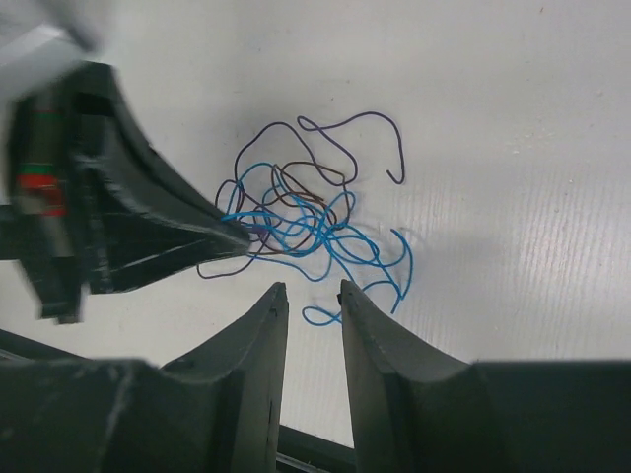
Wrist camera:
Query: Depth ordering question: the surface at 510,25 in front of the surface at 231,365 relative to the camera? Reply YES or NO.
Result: NO
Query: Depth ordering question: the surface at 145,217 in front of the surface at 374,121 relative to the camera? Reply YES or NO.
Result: YES
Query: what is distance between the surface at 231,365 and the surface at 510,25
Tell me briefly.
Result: Estimated: 26.5 centimetres.
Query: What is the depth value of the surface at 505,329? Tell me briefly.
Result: It's about 24.3 centimetres away.
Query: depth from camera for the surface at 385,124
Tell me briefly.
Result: Estimated at 26.9 centimetres.
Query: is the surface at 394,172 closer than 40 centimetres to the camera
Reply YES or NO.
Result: YES
